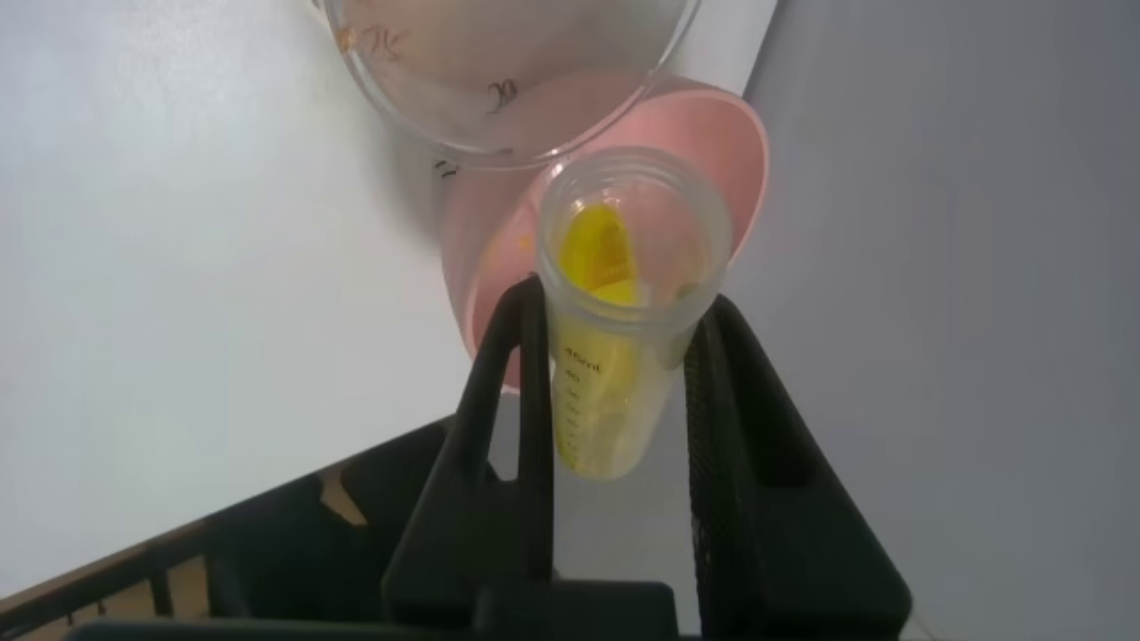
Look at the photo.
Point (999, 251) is 153 mm above the table.
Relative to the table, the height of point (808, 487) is 190 mm.
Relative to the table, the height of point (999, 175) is 134 mm.
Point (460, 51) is 0 mm above the table.
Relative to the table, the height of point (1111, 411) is 222 mm.
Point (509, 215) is 72 mm above the table.
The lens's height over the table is 197 mm.
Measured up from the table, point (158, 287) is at 0 mm.
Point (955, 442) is 195 mm above the table.
